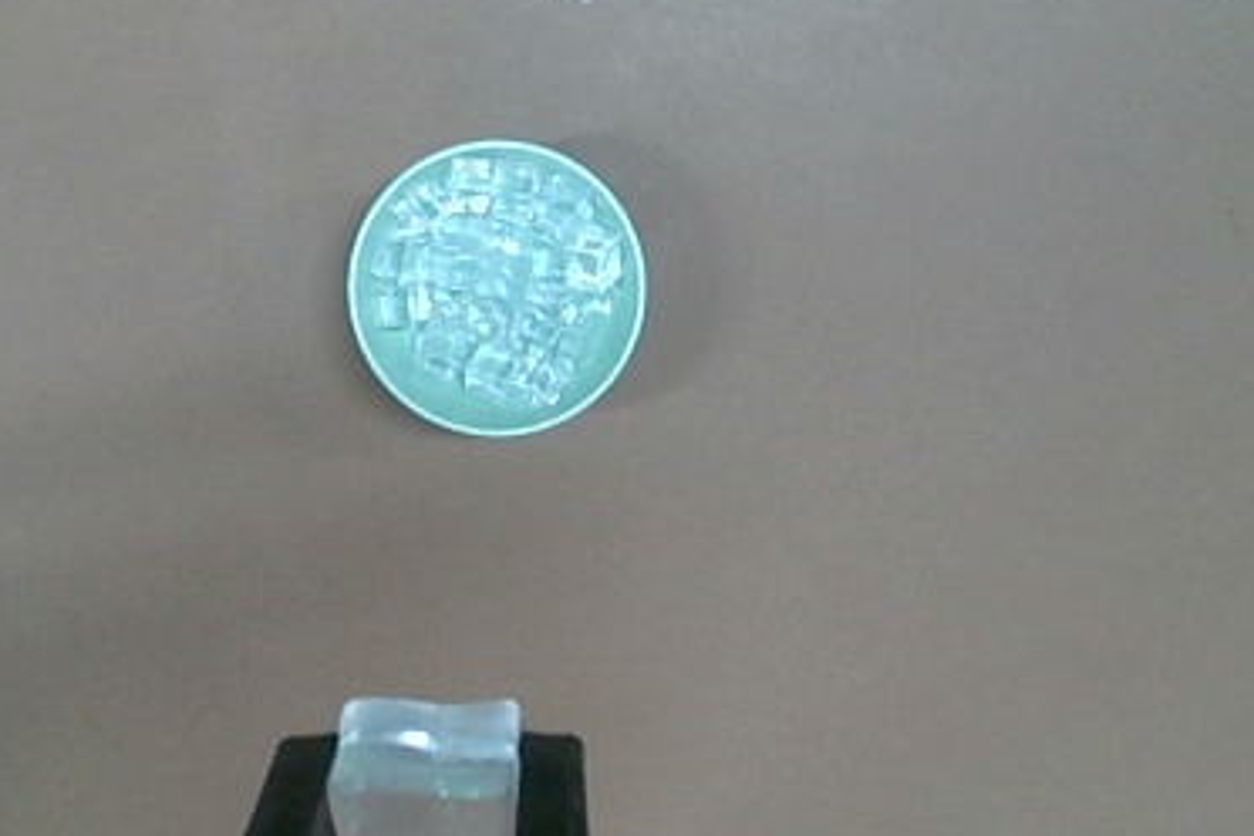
**To pick up the pale green bowl, how wide is it across? Answer in cm.**
13.5 centimeters.

